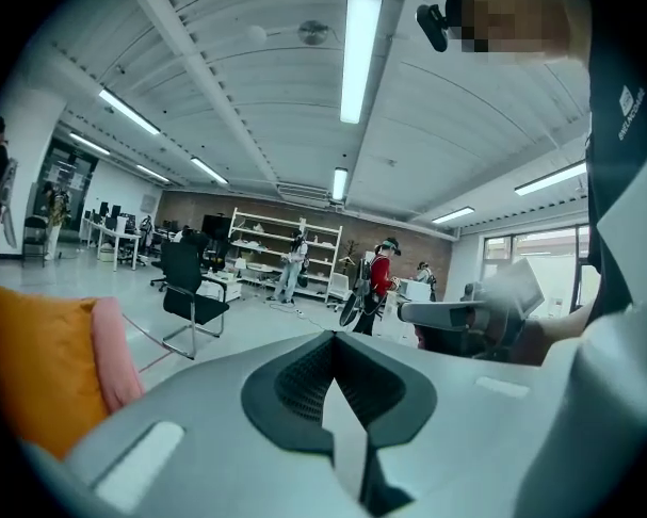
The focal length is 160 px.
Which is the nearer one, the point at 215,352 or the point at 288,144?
the point at 215,352

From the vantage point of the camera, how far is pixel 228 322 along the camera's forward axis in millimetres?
1949

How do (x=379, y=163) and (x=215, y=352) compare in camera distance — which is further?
(x=379, y=163)

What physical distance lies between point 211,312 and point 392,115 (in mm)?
2778

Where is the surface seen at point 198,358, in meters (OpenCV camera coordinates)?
(-1.142, 0.912, 1.137)

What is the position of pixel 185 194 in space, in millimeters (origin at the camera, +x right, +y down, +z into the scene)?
(-4796, -2191, 4413)

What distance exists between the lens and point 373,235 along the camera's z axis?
434.1 cm

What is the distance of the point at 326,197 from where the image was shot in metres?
3.87

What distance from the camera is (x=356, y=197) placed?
3781mm

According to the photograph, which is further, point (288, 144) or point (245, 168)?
point (245, 168)

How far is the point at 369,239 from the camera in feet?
14.23

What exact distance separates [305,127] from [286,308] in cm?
307.0

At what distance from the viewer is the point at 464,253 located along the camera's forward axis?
3.70 m

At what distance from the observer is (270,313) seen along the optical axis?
2607 mm

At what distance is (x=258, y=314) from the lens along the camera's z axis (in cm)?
245.7

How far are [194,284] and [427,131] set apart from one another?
313.4 centimetres

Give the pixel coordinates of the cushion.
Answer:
(32, 370)

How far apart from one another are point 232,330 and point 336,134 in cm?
296.0
